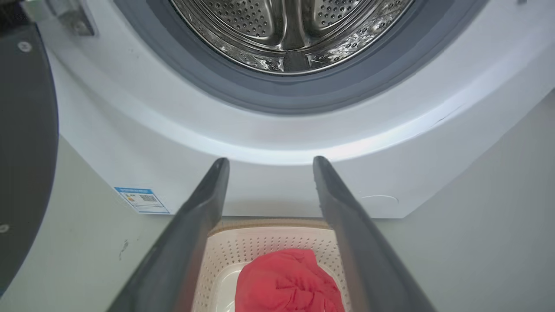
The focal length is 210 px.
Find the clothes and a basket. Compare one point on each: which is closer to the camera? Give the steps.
Clothes: pixel (288, 284), depth ≈ 31.3 cm
Basket: pixel (278, 241), depth ≈ 37.9 cm
Depths: 31.3 < 37.9
Closer to the camera: clothes
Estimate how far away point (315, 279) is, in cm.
32.8
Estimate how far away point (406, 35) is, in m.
0.227
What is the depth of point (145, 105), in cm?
26.4
